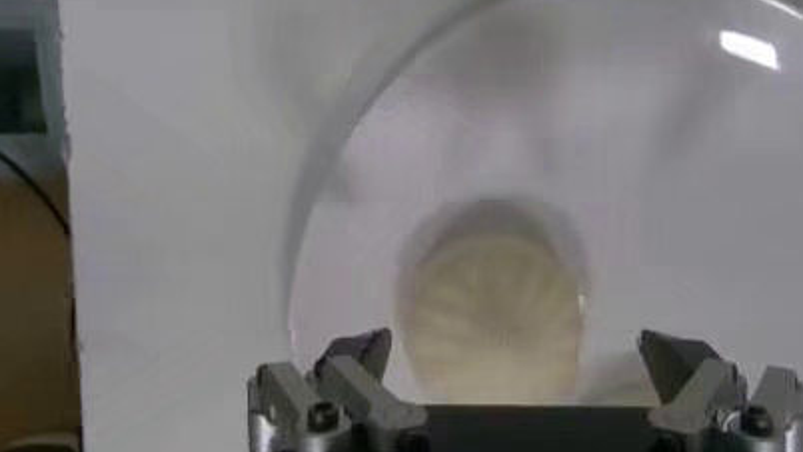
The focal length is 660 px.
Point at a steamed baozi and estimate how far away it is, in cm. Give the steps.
Position in the image: (496, 309)
Edges: (402, 319), (582, 319)
Size in the image = 582 - 402 = 180 px
Physical size ~ 8.1 cm
Distance = focal length * physical size / size in the image = 660 * 8.1 / 180 = 29.7 cm
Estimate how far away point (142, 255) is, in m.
0.299
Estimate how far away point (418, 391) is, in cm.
29.4
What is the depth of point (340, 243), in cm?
28.6
